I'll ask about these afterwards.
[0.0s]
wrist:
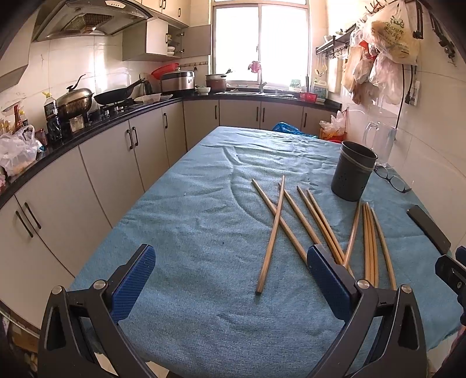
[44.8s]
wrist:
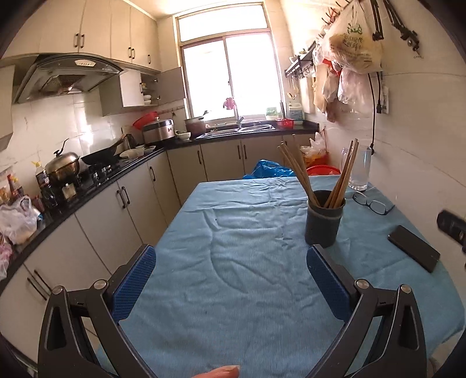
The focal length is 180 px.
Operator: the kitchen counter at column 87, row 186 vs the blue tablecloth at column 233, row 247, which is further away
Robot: kitchen counter
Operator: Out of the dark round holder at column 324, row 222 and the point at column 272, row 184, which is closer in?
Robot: dark round holder at column 324, row 222
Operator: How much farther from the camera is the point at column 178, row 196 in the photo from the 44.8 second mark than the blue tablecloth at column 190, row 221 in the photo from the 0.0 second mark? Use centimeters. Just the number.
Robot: 158.7
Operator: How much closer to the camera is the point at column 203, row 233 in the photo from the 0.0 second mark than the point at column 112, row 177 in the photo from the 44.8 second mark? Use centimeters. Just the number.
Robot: 68.0
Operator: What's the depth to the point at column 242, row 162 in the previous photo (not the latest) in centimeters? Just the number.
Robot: 41.4
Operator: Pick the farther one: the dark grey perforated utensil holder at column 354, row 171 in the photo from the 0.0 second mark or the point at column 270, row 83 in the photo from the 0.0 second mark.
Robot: point at column 270, row 83 in the photo from the 0.0 second mark
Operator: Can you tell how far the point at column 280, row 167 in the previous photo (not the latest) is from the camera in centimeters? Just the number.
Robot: 40.3
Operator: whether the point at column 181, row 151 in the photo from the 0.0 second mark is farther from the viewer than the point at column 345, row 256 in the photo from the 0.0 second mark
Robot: Yep
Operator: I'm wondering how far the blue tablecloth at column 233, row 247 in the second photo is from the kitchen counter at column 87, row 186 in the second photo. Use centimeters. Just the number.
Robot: 98.0
